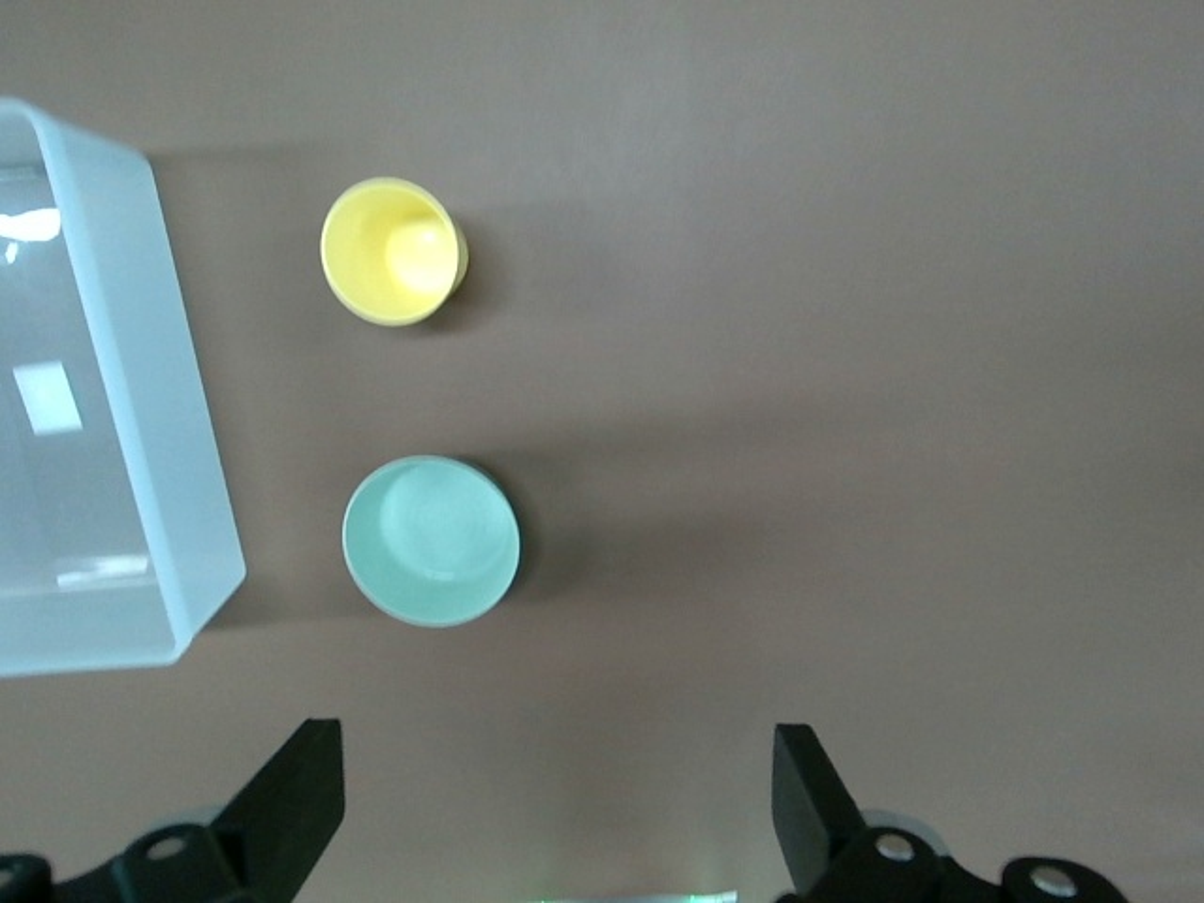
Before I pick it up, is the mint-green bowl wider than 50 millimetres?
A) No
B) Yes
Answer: B) Yes
